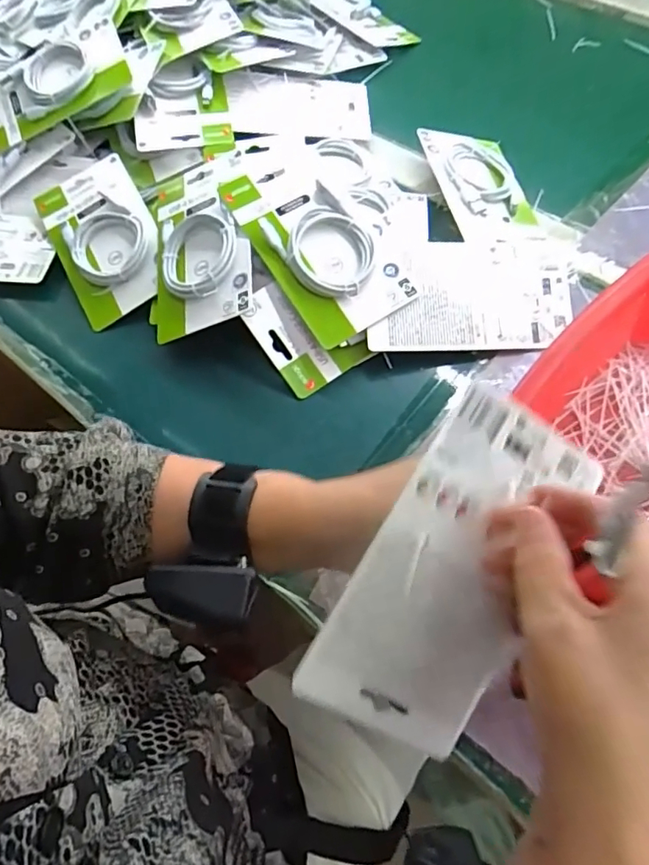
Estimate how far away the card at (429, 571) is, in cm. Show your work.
Opposite edges: (545, 422), (365, 727)
Physical span: about 18.4 cm
Span in the image = sqrt((545 - 365)^2 + (727 - 422)^2) = 354 px
Focal length: about 550 px
Distance = focal length * physical span / span in the image = 550 * 18.4 / 354 = 28.6 cm
